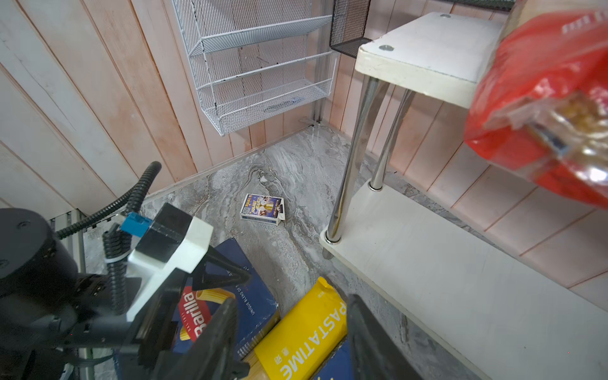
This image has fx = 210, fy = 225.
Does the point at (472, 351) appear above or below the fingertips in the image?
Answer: below
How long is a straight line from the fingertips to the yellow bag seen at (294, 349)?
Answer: 269 mm
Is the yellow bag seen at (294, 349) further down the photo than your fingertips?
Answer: yes
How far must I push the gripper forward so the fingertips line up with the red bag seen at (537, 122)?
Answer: 9 mm
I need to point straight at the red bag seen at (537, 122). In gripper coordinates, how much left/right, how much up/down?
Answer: right 84 mm; up 74 mm
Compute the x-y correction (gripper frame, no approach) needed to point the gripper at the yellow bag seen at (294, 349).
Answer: right 10 mm; down 245 mm
